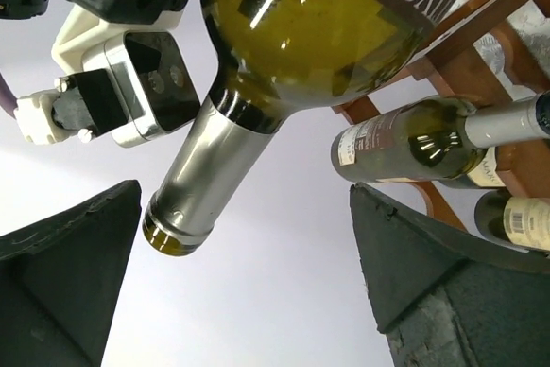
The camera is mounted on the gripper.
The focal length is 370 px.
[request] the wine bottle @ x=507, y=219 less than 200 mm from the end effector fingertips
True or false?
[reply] false
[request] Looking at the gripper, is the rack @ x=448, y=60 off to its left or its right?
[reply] right
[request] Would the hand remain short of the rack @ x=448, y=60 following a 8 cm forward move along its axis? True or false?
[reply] true
